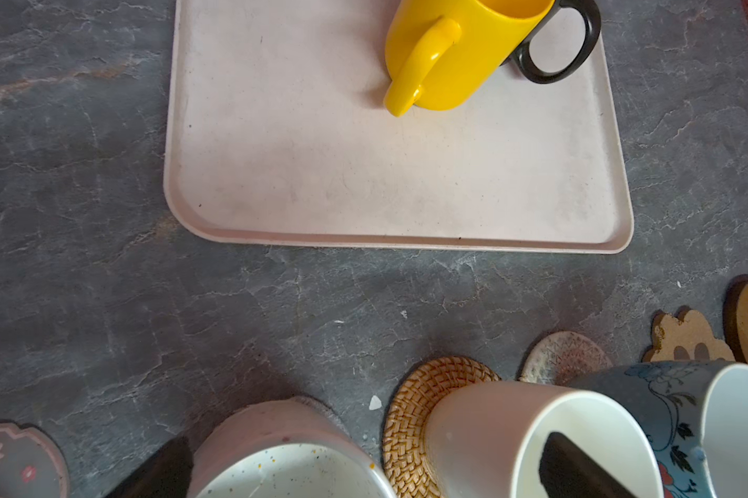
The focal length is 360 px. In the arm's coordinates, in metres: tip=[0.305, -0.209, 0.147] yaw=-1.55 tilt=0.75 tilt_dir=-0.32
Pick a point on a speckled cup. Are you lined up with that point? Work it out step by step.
Speckled cup: at (291, 497)
Going straight down, the gripper lands at: (330, 426)
Error right in the picture ≈ -0.002 m
Error up in the picture ≈ -0.050 m
Picture right, in the arm's axes = (cos(yaw), sin(yaw)) = (cos(-1.55), sin(-1.55)) = (0.021, -1.000)
Picture up, in the arm's axes = (-sin(yaw), cos(yaw)) = (1.000, 0.021)
Move = error right · picture right + error up · picture up = -0.002 · (0.021, -1.000) + (-0.050) · (1.000, 0.021) = (-0.050, 0.001) m
New position = tip + move = (0.305, -0.209) + (-0.050, 0.001) = (0.255, -0.208) m
Distance to move = √((-0.050)² + 0.001²) = 0.050 m
Lined up (within 0.02 m)? 0.050 ≥ 0.02, so no
